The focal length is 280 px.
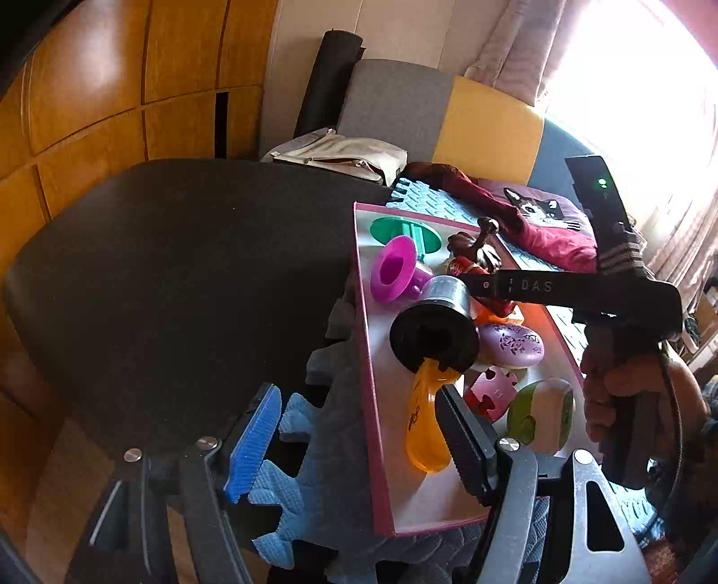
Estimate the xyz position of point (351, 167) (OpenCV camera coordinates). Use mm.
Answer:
(-12, -316, 540)

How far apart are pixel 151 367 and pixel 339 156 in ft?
1.96

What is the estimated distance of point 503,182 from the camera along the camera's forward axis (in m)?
0.79

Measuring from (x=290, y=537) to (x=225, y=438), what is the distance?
81 millimetres

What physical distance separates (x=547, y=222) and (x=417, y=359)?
2.518 feet

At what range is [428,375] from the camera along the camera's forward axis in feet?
0.53

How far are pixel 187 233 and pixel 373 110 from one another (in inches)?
34.87

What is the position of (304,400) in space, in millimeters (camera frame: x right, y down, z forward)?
(-32, 54, 163)

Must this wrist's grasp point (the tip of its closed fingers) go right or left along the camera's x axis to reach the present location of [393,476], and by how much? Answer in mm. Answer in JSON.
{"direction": "right", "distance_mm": 21}

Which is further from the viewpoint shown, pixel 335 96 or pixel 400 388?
pixel 335 96

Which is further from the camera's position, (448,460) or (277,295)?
(277,295)

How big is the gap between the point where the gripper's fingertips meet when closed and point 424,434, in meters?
0.05

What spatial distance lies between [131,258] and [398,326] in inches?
12.20

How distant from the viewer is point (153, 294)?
21.2cm

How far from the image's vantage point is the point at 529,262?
0.36 meters

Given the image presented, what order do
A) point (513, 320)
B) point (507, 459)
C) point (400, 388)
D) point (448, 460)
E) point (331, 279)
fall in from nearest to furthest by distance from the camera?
1. point (507, 459)
2. point (448, 460)
3. point (400, 388)
4. point (513, 320)
5. point (331, 279)

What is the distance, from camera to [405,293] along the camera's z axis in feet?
0.72

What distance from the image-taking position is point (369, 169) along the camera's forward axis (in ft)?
1.76

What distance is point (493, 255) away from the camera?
0.862 feet

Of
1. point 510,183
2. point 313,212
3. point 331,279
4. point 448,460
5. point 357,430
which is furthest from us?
point 510,183

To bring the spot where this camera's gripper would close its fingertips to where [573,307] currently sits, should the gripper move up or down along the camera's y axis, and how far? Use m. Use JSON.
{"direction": "up", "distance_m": 0.038}

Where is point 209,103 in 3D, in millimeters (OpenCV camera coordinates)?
(-569, -814, 717)

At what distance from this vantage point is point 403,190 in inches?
17.17

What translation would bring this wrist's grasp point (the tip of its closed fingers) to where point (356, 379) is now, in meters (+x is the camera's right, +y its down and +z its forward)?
(0.000, 0.009, 0.047)

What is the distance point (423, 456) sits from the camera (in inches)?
5.10

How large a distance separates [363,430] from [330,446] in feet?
0.07
